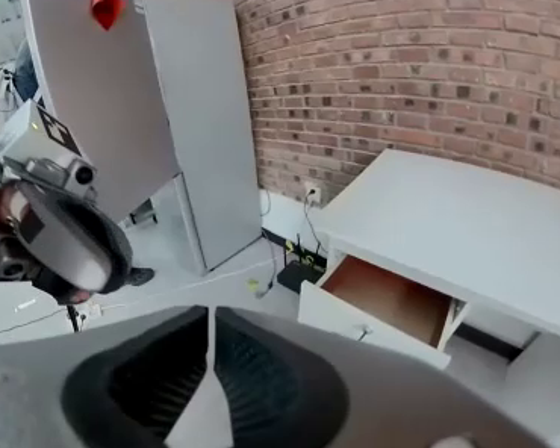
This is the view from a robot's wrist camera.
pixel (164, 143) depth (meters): 0.93
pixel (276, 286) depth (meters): 1.25
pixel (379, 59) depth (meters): 0.70
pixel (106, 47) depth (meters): 0.54
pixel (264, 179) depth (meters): 1.42
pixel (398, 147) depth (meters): 0.83
